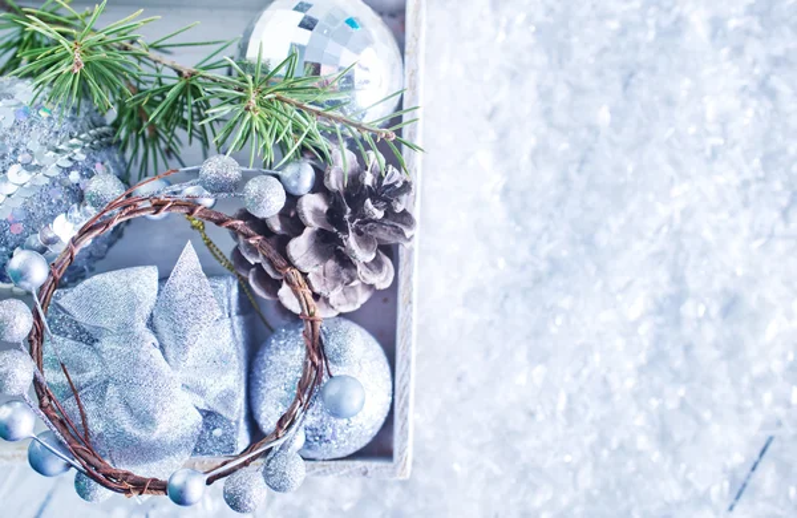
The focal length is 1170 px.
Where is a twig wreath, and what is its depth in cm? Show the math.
Pixel: (39, 332)
Edge pixels: (102, 484), (227, 215)
Apparent span = sqrt((227 - 102)^2 + (484 - 215)^2) = 297 px
Real span ≈ 11.4 cm
Depth = focal length * real span / apparent span = 1170 * 11.4 / 297 = 44.9 cm
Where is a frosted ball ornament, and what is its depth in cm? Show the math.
Pixel: (318, 419)
Edge pixels: (251, 363), (387, 413)
Apparent span = sqrt((387 - 251)^2 + (413 - 363)^2) = 145 px
Real span ≈ 6.0 cm
Depth = focal length * real span / apparent span = 1170 * 6.0 / 145 = 48.4 cm
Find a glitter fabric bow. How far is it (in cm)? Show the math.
Pixel: (146, 363)
Edge pixels: (128, 270), (165, 474)
Apparent span = sqrt((165 - 128)^2 + (474 - 270)^2) = 207 px
Real span ≈ 8.4 cm
Depth = focal length * real span / apparent span = 1170 * 8.4 / 207 = 47.5 cm
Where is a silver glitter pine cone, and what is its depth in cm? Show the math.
Pixel: (335, 237)
Edge pixels: (255, 291), (411, 183)
Apparent span = sqrt((411 - 255)^2 + (291 - 183)^2) = 190 px
Real span ≈ 7.5 cm
Depth = focal length * real span / apparent span = 1170 * 7.5 / 190 = 46.2 cm
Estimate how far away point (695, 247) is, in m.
0.542
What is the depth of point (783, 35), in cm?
54.1
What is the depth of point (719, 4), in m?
0.540
